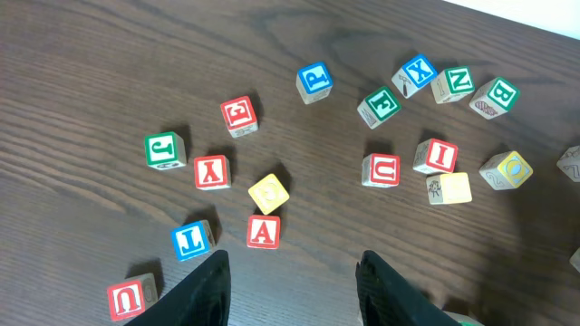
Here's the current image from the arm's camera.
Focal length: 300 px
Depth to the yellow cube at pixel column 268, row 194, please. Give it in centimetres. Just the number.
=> 28.6
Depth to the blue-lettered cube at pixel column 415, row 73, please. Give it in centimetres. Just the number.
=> 31.4
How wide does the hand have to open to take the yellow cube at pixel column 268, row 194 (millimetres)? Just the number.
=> 31
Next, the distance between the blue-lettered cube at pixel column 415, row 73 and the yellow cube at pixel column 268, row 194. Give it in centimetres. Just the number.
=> 20.1
